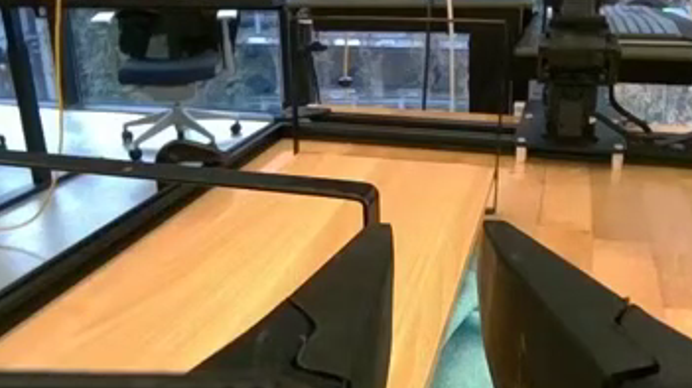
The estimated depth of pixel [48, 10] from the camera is 229.7 cm.
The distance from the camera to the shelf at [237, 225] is 49.0 cm.
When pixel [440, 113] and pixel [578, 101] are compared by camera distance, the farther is pixel [440, 113].
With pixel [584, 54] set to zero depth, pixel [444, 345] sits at -28.8 cm.
